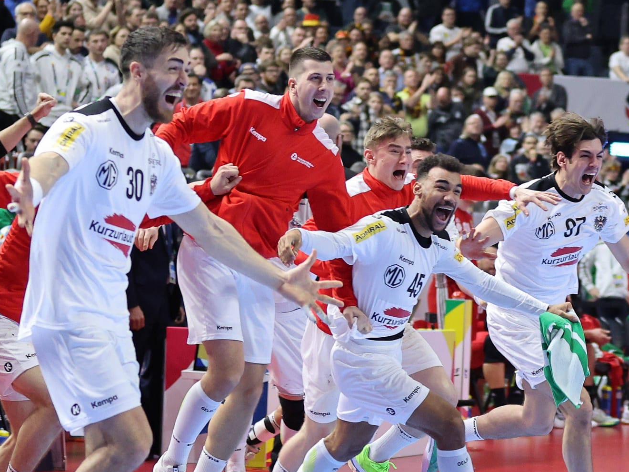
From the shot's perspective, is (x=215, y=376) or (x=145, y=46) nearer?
(x=145, y=46)

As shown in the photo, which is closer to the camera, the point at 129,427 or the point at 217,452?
the point at 129,427

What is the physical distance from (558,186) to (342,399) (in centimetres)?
285

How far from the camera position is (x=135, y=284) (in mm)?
18042

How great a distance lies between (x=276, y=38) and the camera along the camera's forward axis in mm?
33124

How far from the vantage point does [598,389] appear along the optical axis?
2500 centimetres

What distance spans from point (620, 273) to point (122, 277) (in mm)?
19478

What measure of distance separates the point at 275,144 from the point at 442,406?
7.35 feet

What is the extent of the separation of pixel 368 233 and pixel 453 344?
8921 mm

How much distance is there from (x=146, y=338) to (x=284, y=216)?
17.3 feet

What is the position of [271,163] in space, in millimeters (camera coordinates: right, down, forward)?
(-260, -439, 13118)

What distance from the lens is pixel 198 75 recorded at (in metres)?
26.1

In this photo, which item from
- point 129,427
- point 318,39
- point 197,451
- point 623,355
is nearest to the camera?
point 129,427

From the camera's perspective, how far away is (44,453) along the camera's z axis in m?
12.1

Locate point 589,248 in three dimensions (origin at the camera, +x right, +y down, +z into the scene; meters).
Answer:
(1.85, 0.09, 14.54)

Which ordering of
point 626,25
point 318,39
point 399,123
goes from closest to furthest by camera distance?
point 399,123
point 318,39
point 626,25

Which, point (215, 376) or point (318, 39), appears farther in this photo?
point (318, 39)

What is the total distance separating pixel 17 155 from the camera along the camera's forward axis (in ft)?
69.5

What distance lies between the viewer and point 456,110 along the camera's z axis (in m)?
33.2

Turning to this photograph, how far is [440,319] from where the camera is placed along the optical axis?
20869 millimetres

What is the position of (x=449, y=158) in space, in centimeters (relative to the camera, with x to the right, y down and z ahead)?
(74, -42, 1183)

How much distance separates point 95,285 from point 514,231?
561cm

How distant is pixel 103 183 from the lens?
886cm
